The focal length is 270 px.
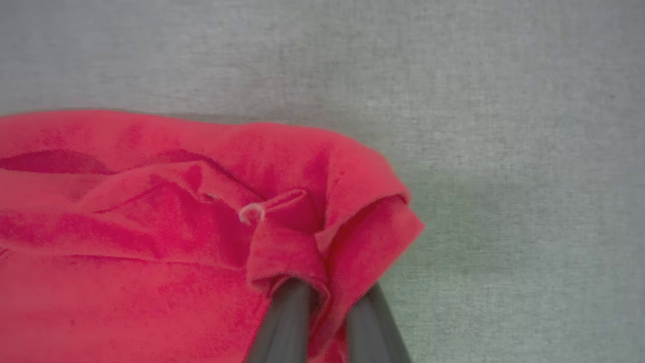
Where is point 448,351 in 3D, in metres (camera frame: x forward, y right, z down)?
(0.138, 0.064, 0.087)

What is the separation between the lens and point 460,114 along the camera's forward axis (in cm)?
14.2

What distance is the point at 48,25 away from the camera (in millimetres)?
154

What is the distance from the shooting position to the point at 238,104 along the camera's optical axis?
14.6cm

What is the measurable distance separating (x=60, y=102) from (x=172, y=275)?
121 millimetres

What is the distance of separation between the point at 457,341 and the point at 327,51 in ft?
0.541

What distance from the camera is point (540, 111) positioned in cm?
14.1

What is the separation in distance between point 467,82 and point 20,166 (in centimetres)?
24.4

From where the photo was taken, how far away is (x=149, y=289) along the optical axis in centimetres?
13.4

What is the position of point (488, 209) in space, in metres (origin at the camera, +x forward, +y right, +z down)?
(0.141, 0.086, 0.015)

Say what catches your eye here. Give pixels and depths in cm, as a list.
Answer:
- grey cushion [522,119]: 14.1 cm
- garment [133,232]: 13.4 cm

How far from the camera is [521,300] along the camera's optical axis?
0.450 feet

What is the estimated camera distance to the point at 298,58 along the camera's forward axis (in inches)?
5.74

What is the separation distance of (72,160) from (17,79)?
0.073 meters

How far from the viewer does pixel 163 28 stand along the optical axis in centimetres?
15.0
